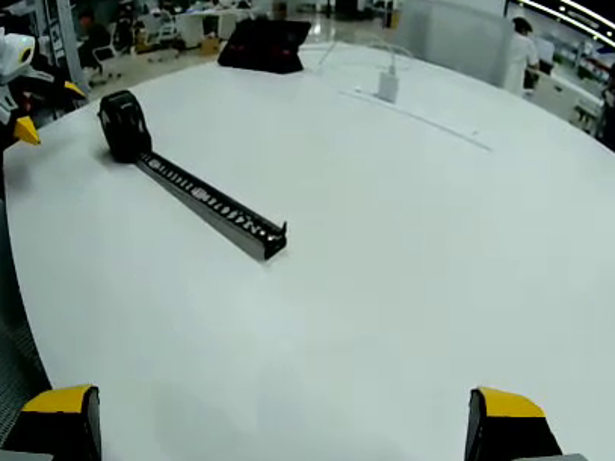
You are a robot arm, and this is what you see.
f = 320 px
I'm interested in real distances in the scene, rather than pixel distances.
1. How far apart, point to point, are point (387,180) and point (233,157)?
173 mm
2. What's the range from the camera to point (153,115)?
450 mm
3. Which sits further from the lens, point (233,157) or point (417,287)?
point (233,157)
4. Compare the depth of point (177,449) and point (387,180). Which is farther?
point (387,180)
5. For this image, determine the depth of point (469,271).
245 mm
